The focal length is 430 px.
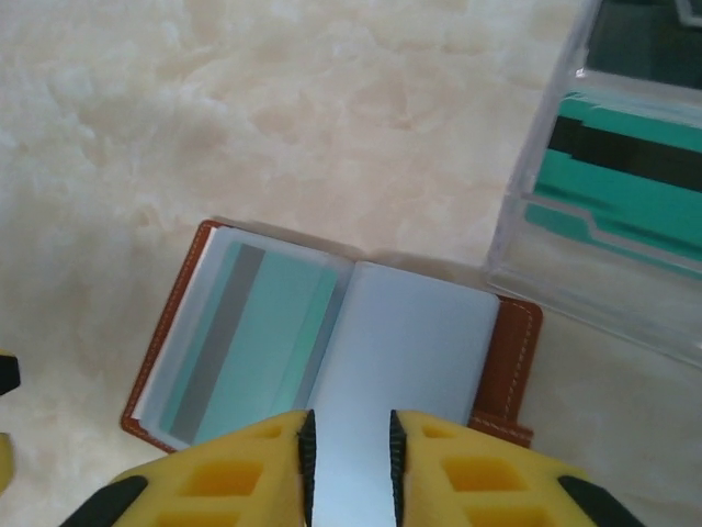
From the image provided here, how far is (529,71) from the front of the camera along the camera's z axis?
0.188 meters

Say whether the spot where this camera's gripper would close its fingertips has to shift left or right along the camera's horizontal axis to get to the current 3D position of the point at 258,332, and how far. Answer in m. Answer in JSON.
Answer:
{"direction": "left", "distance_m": 0.039}

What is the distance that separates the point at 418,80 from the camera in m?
0.203

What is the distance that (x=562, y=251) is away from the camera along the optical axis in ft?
0.535

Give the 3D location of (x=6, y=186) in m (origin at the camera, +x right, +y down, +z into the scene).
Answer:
(-0.220, -0.052, 0.272)

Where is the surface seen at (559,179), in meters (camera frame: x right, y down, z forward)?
(0.068, -0.029, 0.140)

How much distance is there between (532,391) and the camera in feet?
0.507

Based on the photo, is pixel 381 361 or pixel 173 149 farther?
pixel 173 149

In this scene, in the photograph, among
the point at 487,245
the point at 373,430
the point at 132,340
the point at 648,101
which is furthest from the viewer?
the point at 132,340

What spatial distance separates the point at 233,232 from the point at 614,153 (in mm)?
150

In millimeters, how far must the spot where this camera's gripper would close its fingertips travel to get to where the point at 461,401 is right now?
63

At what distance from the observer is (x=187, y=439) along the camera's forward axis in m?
0.174

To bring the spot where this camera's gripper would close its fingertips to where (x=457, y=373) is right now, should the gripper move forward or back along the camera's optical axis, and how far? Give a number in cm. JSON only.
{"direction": "forward", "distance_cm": 5.3}

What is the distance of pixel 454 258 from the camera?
0.576ft

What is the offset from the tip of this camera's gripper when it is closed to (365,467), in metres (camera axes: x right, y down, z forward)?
(0.004, 0.033, 0.055)

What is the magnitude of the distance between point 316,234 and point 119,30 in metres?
0.214

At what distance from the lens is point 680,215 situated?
127 mm

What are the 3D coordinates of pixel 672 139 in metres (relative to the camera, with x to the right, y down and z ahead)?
(0.085, -0.034, 0.113)

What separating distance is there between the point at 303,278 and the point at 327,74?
11.2 cm

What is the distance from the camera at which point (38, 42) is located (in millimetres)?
305

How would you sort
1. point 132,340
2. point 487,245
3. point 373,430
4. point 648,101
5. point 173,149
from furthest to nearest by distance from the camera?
point 173,149 → point 132,340 → point 487,245 → point 373,430 → point 648,101

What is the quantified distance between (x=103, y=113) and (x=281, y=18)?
12.4cm

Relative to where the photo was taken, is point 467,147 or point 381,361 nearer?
point 381,361

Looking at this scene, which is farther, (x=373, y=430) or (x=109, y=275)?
(x=109, y=275)

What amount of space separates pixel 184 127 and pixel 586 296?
0.216m

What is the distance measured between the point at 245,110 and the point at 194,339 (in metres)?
0.124

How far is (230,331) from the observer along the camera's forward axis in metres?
0.181
